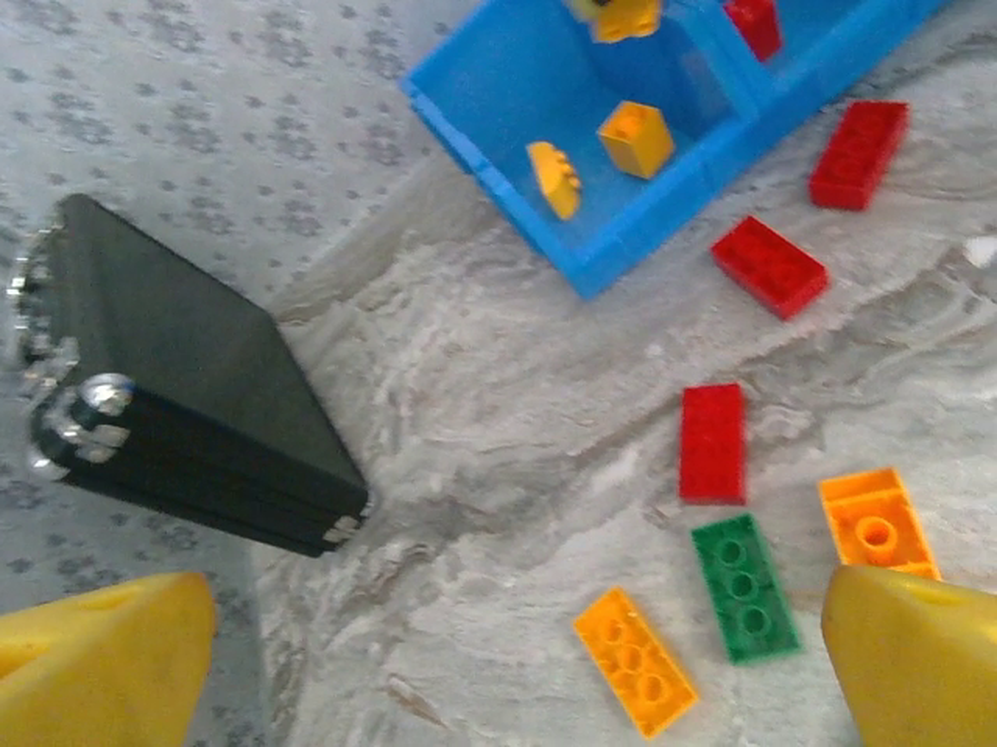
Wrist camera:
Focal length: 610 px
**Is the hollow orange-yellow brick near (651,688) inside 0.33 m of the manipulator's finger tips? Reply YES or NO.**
YES

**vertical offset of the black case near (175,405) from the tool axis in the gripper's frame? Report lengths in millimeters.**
The TCP, moving up or down in the gripper frame to center on the black case near (175,405), needs to go 81 mm down.

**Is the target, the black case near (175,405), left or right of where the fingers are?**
That's left.

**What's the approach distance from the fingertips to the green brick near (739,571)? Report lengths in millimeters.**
Close to 151 mm.

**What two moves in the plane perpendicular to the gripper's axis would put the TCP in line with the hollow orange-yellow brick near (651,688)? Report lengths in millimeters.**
It's 66 mm right and 187 mm down in the gripper's frame.

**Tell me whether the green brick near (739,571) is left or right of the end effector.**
Right for the green brick near (739,571).

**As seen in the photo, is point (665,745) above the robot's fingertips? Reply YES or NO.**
NO.

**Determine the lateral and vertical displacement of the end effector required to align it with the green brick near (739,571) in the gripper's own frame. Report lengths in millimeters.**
In the gripper frame, pointing the fingers straight at the green brick near (739,571) calls for a shift of 107 mm right and 136 mm down.

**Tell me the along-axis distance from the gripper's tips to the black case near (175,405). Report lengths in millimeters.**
Looks like 211 mm.

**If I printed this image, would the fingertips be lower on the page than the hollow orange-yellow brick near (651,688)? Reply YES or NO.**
NO.

